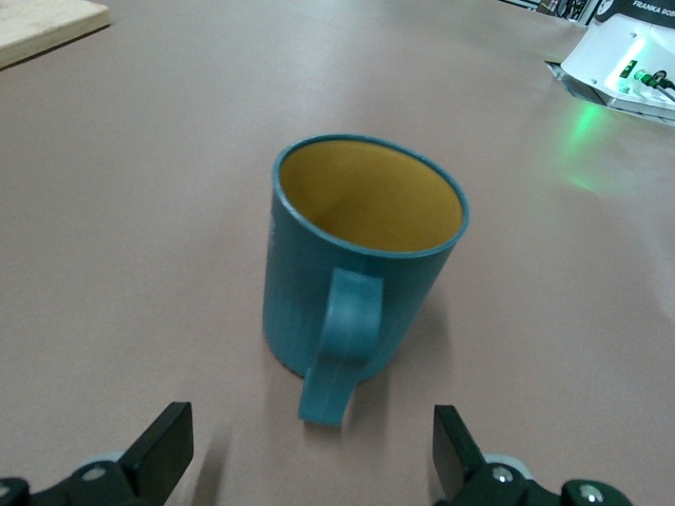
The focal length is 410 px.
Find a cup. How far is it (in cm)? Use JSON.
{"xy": [369, 216], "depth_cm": 21.5}
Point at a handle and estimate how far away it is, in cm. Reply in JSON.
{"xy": [350, 332], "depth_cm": 13.1}
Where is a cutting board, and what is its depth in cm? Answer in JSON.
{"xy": [34, 25], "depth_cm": 38.8}
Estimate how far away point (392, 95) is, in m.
0.50
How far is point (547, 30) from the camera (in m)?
1.07
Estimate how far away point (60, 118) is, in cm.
31.8
